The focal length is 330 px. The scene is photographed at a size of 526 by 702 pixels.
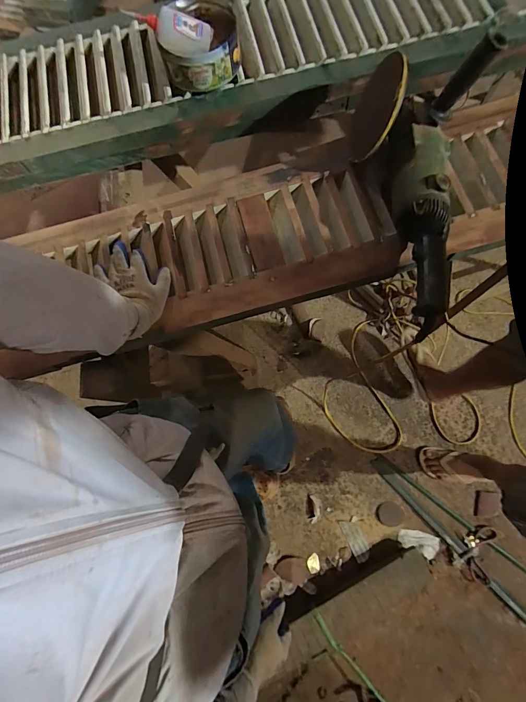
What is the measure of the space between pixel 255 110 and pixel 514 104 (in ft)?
1.672

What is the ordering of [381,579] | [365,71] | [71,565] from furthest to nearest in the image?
1. [381,579]
2. [365,71]
3. [71,565]

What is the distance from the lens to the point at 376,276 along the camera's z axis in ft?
1.914

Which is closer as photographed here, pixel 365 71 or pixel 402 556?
pixel 365 71

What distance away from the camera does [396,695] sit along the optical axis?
1029 millimetres

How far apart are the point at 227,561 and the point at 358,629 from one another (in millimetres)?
1046

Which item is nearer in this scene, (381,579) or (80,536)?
(80,536)

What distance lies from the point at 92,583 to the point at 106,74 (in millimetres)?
866

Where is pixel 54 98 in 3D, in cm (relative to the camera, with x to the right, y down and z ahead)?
(-46.3, -56.0, 73.8)

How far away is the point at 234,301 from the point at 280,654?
0.531 meters

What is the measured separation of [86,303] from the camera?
1.156 ft

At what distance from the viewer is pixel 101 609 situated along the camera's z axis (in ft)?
0.574

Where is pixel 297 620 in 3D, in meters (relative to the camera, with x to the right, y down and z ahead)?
(0.108, 0.837, 1.032)

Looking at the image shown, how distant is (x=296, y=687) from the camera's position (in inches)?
41.43

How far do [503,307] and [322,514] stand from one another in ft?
3.472

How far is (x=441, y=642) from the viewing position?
1.058 metres

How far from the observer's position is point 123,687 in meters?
0.233

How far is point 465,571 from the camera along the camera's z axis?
3.601ft

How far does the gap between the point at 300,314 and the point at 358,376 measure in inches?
13.24

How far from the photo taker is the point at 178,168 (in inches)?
39.30

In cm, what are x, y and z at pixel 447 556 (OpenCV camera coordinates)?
(62.1, 68.9, 111.6)

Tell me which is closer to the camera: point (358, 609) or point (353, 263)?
point (353, 263)

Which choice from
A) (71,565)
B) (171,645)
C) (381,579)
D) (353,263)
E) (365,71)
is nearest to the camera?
(71,565)
